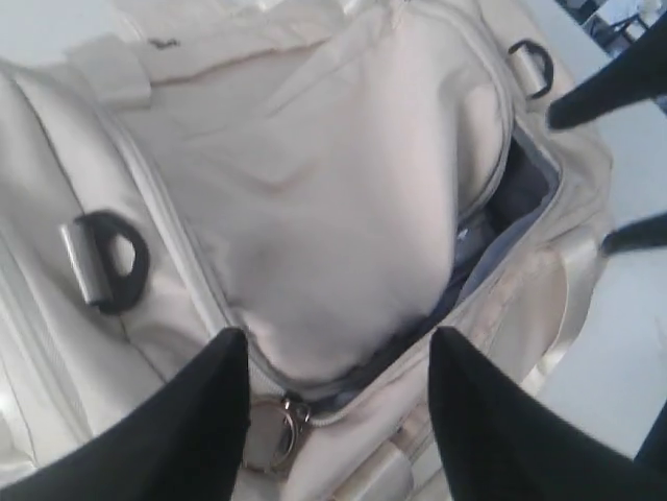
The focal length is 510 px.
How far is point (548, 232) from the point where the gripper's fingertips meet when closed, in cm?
26.3

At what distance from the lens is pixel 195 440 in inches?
3.09

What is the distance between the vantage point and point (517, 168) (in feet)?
1.267

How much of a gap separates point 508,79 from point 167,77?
0.844ft

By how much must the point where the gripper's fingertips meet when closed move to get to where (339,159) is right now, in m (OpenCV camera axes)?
(0.004, -0.082, 0.255)

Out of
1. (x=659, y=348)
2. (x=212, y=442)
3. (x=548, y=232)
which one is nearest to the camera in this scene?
(x=212, y=442)

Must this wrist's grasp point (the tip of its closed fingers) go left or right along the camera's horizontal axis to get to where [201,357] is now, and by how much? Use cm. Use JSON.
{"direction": "left", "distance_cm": 2.7}

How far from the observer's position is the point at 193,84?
0.395 meters

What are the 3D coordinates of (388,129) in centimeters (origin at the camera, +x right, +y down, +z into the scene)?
(4.4, -7.5, 39.7)

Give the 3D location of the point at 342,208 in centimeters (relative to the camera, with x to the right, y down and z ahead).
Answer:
(0.7, -1.3, 35.3)

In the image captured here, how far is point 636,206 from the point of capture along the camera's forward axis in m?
0.602

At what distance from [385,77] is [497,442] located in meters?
0.380

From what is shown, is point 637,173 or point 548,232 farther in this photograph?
point 637,173

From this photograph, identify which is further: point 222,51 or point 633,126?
point 633,126

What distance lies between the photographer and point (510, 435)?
0.243 feet

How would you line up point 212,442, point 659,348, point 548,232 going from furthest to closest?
point 659,348 > point 548,232 > point 212,442

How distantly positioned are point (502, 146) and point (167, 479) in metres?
0.368

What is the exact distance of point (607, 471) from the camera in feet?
0.212

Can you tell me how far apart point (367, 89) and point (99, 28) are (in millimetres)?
269

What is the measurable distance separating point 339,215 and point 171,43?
0.209m

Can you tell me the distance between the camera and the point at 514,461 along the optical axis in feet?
0.227

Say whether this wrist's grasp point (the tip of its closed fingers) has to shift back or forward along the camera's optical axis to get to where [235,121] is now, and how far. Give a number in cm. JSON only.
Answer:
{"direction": "forward", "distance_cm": 26.1}

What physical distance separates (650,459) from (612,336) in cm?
11.1

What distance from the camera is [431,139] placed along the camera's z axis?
37.6 cm

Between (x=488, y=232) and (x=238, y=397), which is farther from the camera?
(x=488, y=232)

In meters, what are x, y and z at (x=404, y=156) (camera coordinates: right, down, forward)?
(0.054, -0.053, 0.382)

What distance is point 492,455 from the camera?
0.257 feet
